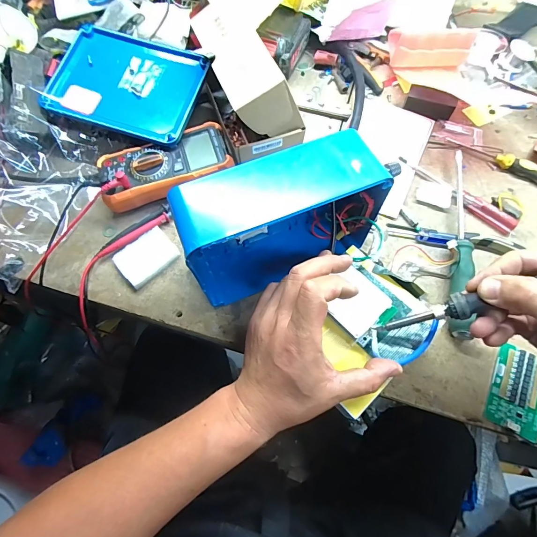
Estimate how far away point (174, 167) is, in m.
0.421
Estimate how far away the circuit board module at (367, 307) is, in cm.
32.4
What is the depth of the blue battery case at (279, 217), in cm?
35.6
